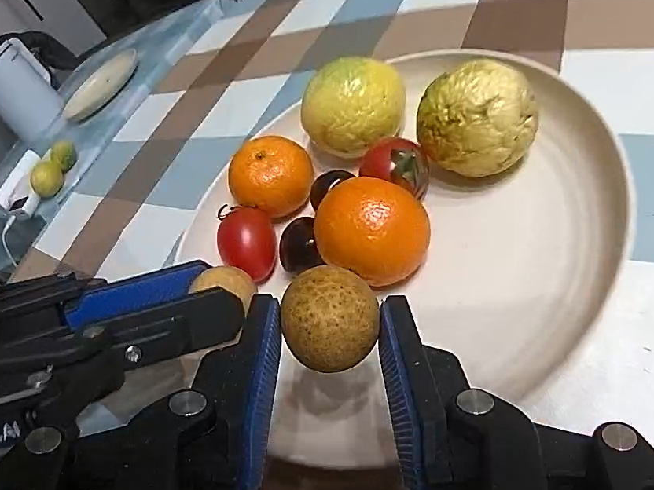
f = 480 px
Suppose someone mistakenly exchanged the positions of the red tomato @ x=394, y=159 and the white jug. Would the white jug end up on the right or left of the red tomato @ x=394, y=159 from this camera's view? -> Right
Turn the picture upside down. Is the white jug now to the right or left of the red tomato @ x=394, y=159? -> Right
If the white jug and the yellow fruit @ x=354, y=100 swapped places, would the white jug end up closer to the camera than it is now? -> Yes
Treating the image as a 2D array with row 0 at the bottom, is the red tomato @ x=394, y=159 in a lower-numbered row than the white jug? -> Yes
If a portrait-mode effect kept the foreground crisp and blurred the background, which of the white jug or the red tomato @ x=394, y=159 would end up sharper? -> The red tomato
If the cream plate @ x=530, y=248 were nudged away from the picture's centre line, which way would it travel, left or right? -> Right
